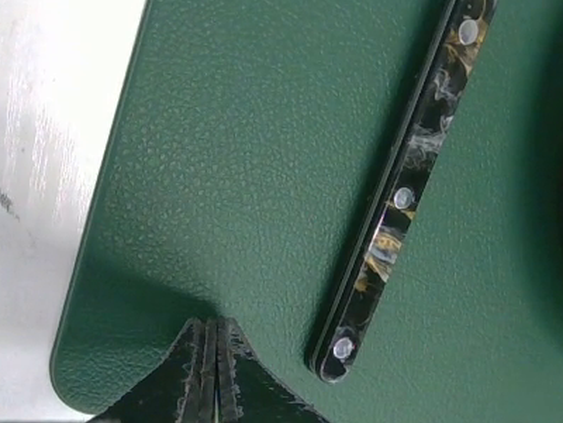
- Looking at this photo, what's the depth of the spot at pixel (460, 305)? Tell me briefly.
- Around 18.9 centimetres.
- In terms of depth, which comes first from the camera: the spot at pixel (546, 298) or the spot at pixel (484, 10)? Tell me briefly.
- Should be the spot at pixel (484, 10).
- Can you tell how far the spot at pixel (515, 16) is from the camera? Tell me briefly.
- Close to 17.8 centimetres.
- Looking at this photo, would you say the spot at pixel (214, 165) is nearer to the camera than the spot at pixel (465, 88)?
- Yes.
